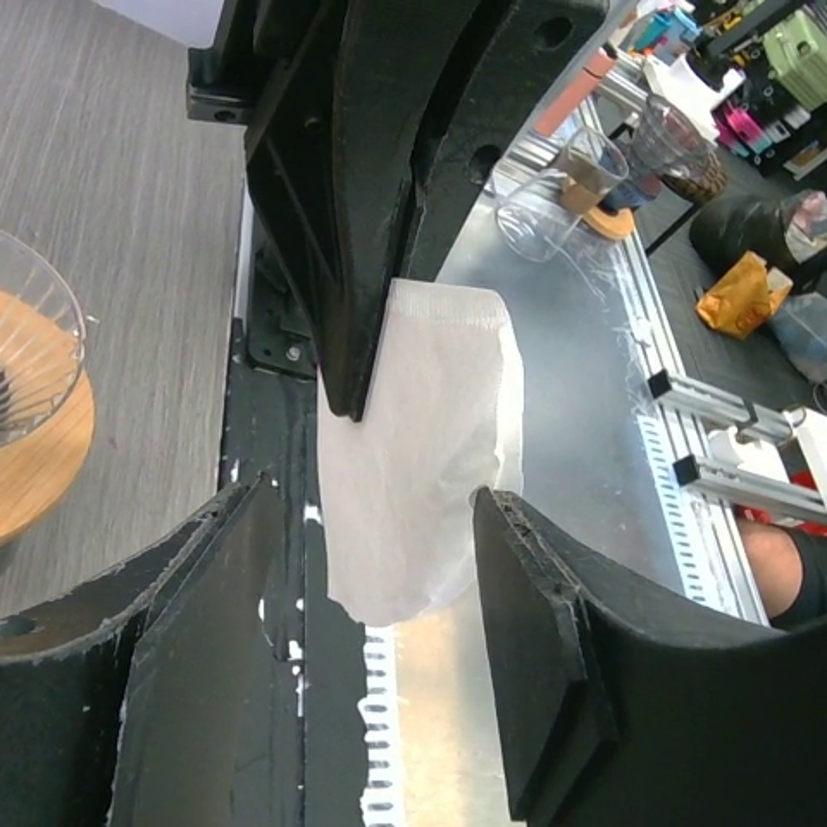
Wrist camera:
Viewing this photo on a small screen that starts at the top and scrolls down, which of the dripper located at (16, 285) or the coffee filter located at (412, 433) comes into view first? Answer: The dripper.
Scanning upward from the bottom edge of the image, which of the dripper located at (16, 285) or the coffee filter located at (412, 433) do you hit first? Answer: The coffee filter.
From the wrist camera's view, if the gripper slides right, is it moving away from or toward the dripper located at (16, 285)? Answer: Away from.
